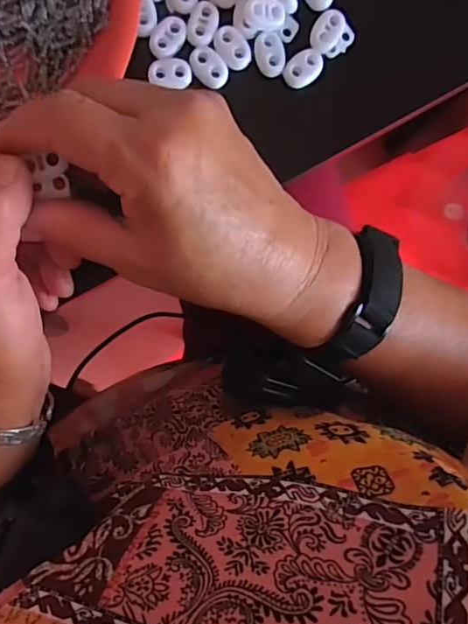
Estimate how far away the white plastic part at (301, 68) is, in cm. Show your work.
Opposite edges: (319, 52), (287, 85)
True span ≈ 2.5 cm
Span in the image = √((319 - 287)² + (85 - 52)²) = 46 px
Focal length ≈ 520 px
Depth = focal length · true span / span in the image = 520 · 2.5 / 46 = 28.3 cm
